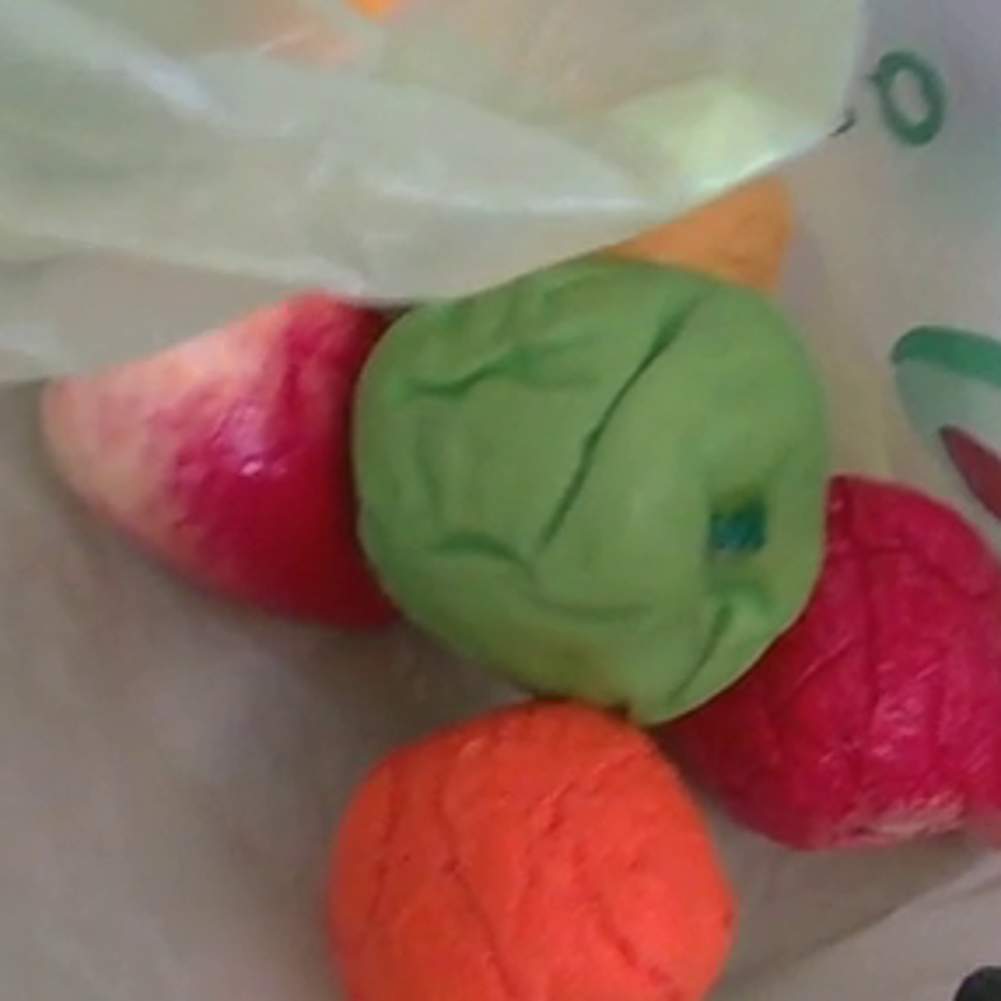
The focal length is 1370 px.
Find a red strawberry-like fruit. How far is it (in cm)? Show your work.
Pixel: (883, 722)
Opposite edges: (784, 844), (988, 546)
Span in pixels = sqrt((988 - 784)^2 + (844 - 546)^2) = 361 px
Actual span ≈ 6.1 cm
Distance from the camera = focal length * actual span / span in pixels = 1370 * 6.1 / 361 = 23.1 cm
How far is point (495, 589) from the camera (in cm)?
19.0
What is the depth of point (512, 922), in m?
0.183
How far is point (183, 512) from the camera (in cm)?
21.3
